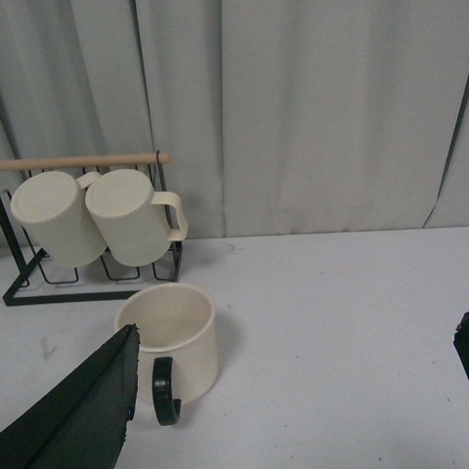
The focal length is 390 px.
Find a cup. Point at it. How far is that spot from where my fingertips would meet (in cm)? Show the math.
Where the fingertips would meet: pixel (281, 326), depth ≈ 10.0 cm
Cup: pixel (173, 315), depth ≈ 42.0 cm
Forward = object depth - fingertip depth = 42.0 - 10.0 = 32.0 cm
Right of the fingertips ≈ -9.1 cm
Down from the fingertips ≈ 5.9 cm
Straight-line distance = sqrt(forward^2 + right^2 + down^2) = sqrt(32.0^2 + (-9.1)^2 + 5.9^2) = 33.8 cm
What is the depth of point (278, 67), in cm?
48.1
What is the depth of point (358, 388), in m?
0.389
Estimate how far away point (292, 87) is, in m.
0.498
